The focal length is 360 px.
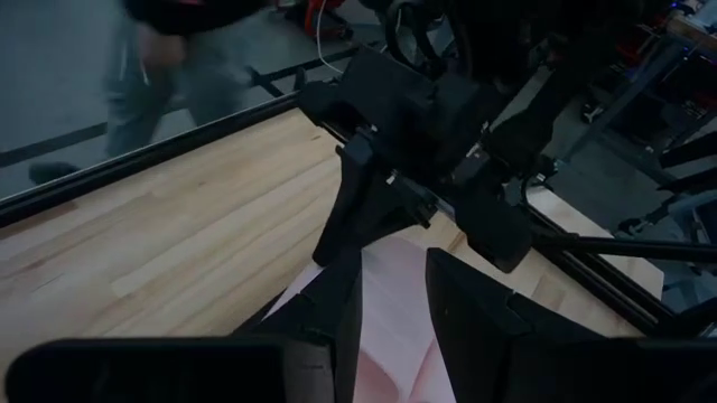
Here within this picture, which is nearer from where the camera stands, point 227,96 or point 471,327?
point 471,327

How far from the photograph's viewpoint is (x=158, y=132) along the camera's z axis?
69.91 inches

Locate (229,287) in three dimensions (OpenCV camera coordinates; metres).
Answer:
(-0.162, 0.101, 0.445)

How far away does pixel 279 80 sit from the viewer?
7.641 ft

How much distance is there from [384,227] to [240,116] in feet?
1.546

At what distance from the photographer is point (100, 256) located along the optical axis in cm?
42.4

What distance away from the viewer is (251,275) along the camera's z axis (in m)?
0.463

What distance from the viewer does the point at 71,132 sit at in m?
1.629

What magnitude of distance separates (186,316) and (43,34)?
2449mm

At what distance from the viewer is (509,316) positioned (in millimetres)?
65

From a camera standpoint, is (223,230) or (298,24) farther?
(298,24)

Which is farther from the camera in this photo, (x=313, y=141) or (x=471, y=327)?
(x=313, y=141)

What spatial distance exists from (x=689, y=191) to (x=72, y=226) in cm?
225.8

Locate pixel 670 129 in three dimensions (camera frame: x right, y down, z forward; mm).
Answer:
(1982, -485, 2296)

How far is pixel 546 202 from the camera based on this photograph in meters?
0.728

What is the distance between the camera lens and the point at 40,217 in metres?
0.433

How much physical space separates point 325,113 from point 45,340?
0.367m
